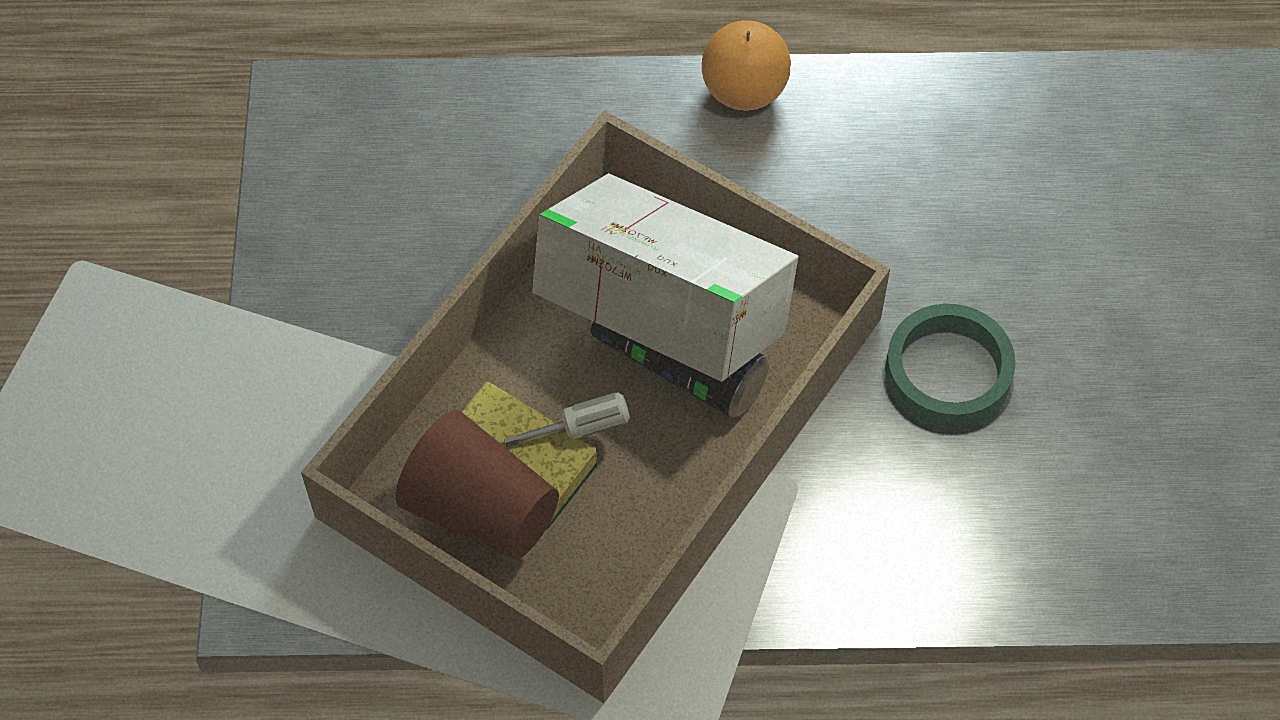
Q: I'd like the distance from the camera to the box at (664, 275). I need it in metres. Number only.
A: 1.54
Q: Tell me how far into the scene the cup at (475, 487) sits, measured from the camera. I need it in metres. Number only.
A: 1.52
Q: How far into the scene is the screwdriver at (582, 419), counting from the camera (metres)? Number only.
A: 1.59
